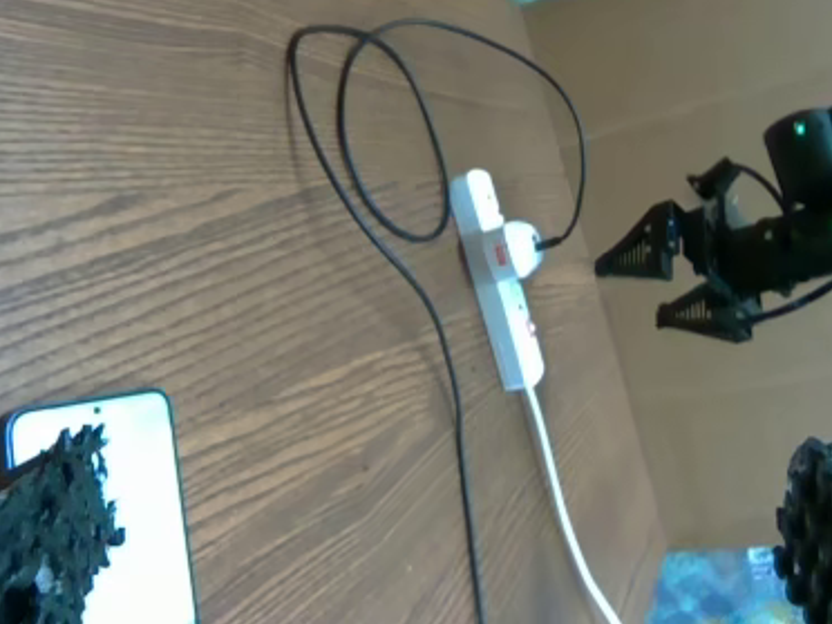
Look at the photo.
Operator: Along the gripper's pointing direction, would the phone at (150, 562) lie beyond a 10 inches advance?
Robot: no
Operator: Quick one: in the hand's frame, is the phone at (150, 562) up or down from the tool line, and how far? No need to be exact. Say it as you would aloud.
Robot: down: seven inches
Operator: To get my fingers lined up with the phone at (150, 562), which way and how far do I move sideways? No need to be exact. Say it as you would aloud.
Robot: left: five inches
